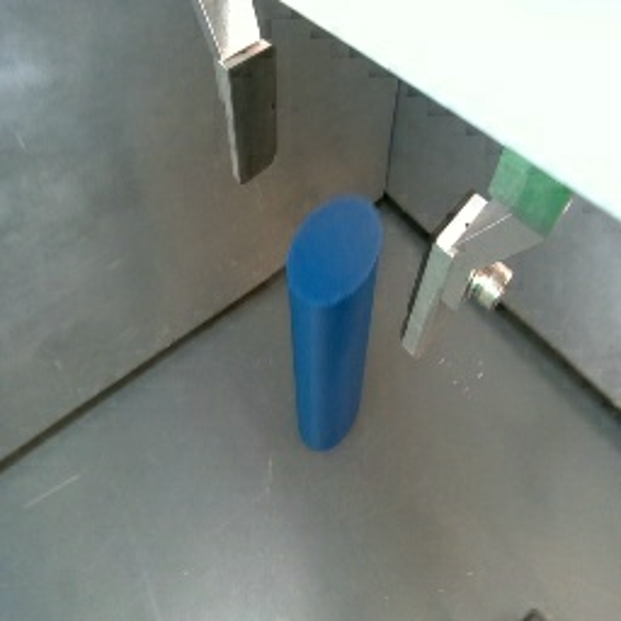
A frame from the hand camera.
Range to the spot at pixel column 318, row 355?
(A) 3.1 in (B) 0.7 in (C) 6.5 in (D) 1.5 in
C
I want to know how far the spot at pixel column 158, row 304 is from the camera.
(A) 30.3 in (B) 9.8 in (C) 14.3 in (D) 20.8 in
B
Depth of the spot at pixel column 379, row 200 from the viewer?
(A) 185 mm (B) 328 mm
B
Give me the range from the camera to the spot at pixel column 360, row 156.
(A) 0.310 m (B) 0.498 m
A
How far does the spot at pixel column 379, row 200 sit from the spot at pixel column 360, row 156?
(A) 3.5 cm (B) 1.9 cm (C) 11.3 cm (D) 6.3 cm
A
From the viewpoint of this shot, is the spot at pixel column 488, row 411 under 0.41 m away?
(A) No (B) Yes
B
